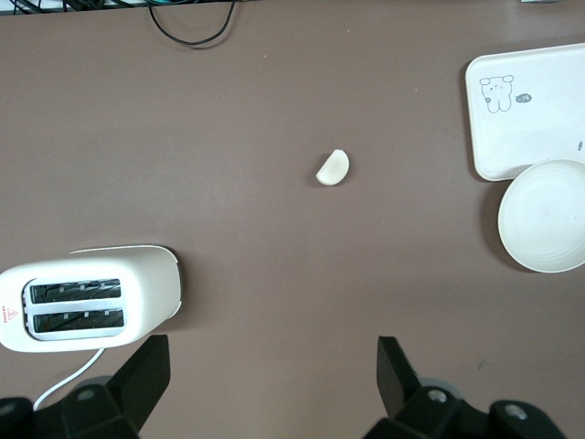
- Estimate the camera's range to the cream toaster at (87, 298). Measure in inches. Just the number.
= 20.4
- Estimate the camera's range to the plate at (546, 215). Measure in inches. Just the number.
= 24.5
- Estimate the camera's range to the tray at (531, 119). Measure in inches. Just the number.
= 24.5
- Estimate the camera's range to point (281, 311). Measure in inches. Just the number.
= 25.2
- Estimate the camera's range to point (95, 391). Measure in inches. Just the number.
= 4.2
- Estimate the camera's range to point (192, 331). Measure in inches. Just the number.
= 25.4
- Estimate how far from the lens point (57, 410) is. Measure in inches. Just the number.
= 4.1
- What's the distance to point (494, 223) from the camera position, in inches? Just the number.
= 25.0
